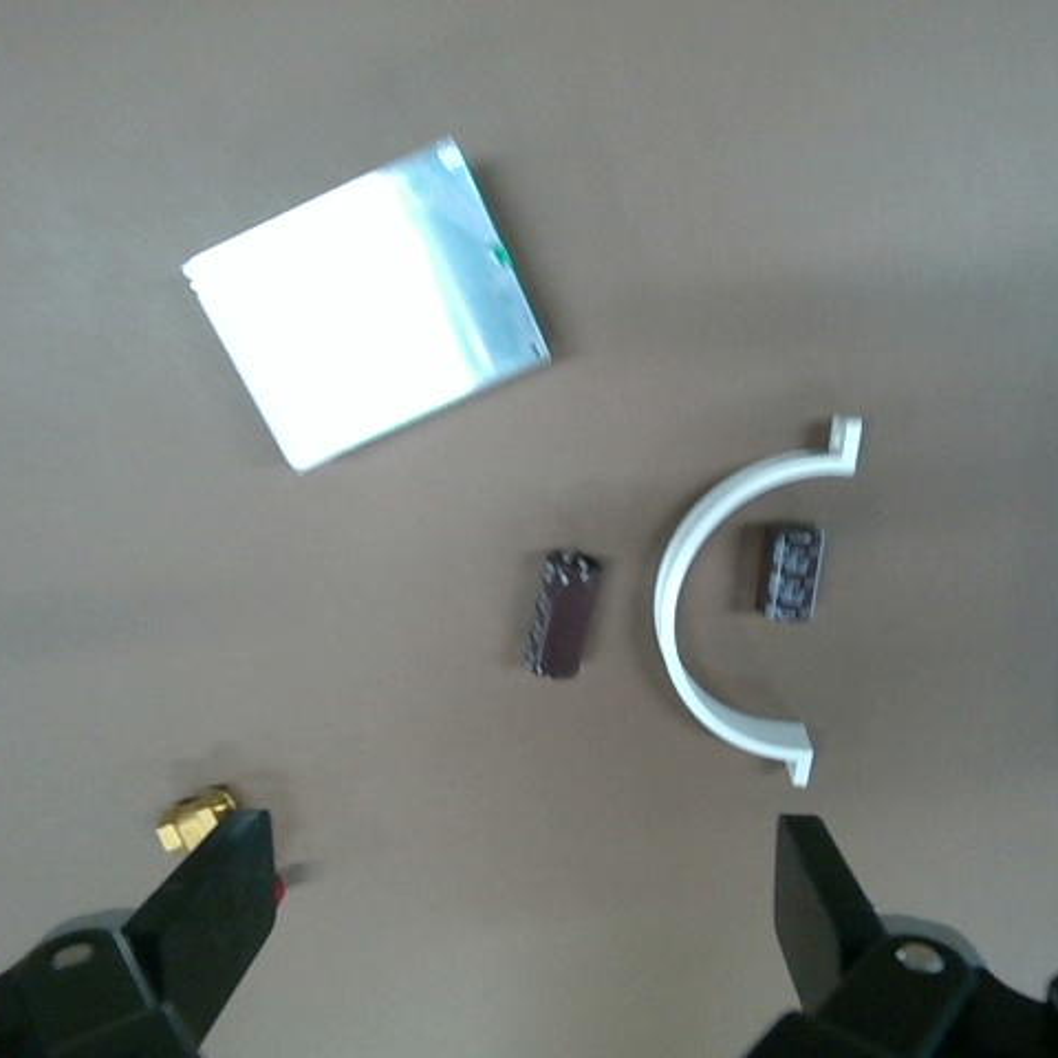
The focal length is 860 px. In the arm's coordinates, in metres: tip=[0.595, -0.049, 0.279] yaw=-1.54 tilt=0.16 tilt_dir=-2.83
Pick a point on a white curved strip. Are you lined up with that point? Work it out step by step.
White curved strip: at (779, 739)
Where the gripper would land: (532, 525)
Error right in the image ≈ 0.129 m
Error up in the image ≈ -0.119 m
Image right, in the arm's axes = (cos(yaw), sin(yaw)) = (cos(-1.54), sin(-1.54)) = (0.031, -1.000)
Image up, in the arm's axes = (-sin(yaw), cos(yaw)) = (1.000, 0.031)
Move = error right × image right + error up × image up = 0.129 × (0.031, -1.000) + (-0.119) × (1.000, 0.031) = (-0.115, -0.133) m
Target = tip + move = (0.595, -0.049) + (-0.115, -0.133) = (0.480, -0.182) m
Distance to move = √((-0.115)² + (-0.133)²) = 0.176 m
Lined up (within 0.02 m)? 0.176 ≥ 0.02, so no
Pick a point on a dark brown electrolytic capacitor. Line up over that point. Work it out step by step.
Dark brown electrolytic capacitor: at (567, 574)
Where the gripper would land: (532, 525)
Error right in the image ≈ 0.016 m
Error up in the image ≈ -0.020 m
Image right, in the arm's axes = (cos(yaw), sin(yaw)) = (cos(-1.54), sin(-1.54)) = (0.031, -1.000)
Image up, in the arm's axes = (-sin(yaw), cos(yaw)) = (1.000, 0.031)
Move = error right × image right + error up × image up = 0.016 × (0.031, -1.000) + (-0.020) × (1.000, 0.031) = (-0.020, -0.017) m
Target = tip + move = (0.595, -0.049) + (-0.020, -0.017) = (0.575, -0.066) m
Distance to move = √((-0.020)² + (-0.017)²) = 0.026 m
Lined up before the move (within 0.02 m)? 0.026 ≥ 0.02, so no
